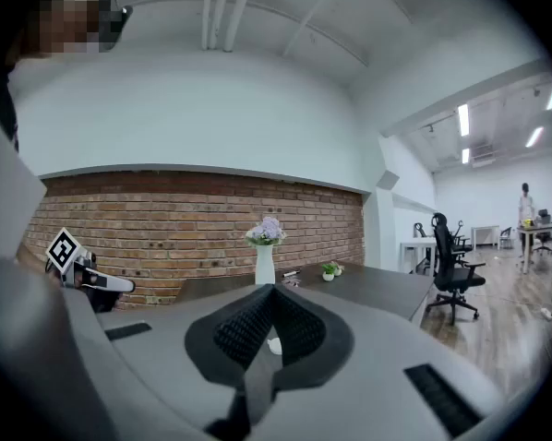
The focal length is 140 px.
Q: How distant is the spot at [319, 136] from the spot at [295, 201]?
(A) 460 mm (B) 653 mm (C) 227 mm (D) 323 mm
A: (B)
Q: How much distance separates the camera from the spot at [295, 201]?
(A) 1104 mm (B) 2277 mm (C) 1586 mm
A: (A)
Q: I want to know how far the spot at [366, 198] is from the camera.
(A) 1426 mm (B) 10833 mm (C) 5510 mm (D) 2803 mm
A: (A)
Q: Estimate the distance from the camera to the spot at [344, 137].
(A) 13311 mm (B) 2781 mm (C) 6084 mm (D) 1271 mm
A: (D)
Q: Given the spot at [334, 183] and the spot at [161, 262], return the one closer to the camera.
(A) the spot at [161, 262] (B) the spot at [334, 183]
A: (A)
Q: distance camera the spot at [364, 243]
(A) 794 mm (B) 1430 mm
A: (B)
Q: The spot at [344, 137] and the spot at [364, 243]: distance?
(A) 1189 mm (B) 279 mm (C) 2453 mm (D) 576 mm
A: (A)
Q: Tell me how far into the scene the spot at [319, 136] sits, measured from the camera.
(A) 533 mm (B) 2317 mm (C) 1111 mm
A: (C)
